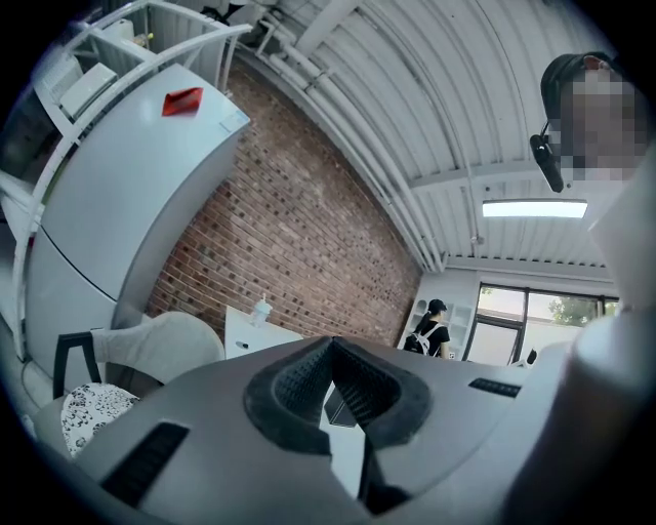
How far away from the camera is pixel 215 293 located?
0.931 m

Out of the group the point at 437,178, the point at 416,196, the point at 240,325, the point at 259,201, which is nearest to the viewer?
the point at 240,325

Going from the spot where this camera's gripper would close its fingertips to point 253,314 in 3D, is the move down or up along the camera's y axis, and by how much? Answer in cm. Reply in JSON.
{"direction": "down", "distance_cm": 26.2}

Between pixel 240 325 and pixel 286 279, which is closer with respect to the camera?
pixel 240 325

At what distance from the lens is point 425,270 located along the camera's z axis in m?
2.928

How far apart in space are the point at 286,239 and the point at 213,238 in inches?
21.49

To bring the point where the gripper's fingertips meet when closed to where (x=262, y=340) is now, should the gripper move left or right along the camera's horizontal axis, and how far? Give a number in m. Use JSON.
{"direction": "left", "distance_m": 0.350}

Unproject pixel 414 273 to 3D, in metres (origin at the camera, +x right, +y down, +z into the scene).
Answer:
(1.609, 0.241, 2.744)

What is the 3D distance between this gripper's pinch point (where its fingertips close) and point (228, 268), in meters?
1.136

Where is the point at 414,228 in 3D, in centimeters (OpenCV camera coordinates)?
(119.7, -46.4, 202.1)

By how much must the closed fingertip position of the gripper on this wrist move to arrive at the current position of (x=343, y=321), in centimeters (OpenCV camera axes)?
(14.5, 64.2, 158.3)

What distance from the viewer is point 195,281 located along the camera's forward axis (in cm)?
84.4

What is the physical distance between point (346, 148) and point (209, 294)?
187.7 cm

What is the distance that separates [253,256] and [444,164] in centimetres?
217.7

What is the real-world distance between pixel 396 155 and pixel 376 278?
158.4 cm

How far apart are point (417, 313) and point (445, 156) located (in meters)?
2.408

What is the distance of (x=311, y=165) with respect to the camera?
4.277 ft

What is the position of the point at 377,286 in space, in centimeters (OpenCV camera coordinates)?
(64.1, 35.2, 203.3)

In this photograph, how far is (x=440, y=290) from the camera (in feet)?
8.421

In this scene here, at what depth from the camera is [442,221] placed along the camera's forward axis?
2.109 m

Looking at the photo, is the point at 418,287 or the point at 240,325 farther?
the point at 418,287

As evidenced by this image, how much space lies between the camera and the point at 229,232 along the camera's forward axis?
964 mm

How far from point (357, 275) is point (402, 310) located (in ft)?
4.743

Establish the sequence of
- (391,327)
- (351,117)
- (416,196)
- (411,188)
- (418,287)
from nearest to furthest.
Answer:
(351,117), (411,188), (416,196), (391,327), (418,287)

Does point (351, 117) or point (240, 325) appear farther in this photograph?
point (351, 117)

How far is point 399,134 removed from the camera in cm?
133.2

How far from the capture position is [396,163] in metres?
1.690
